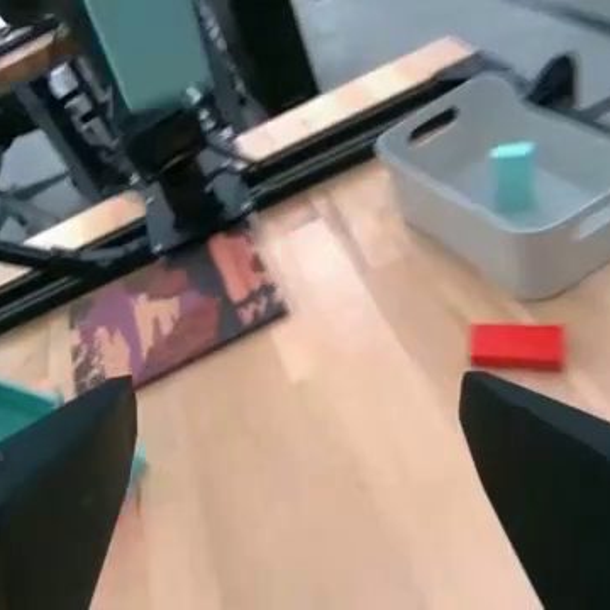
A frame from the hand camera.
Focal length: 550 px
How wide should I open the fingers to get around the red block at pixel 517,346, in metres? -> ~0.033 m
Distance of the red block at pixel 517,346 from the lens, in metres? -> ~0.381 m
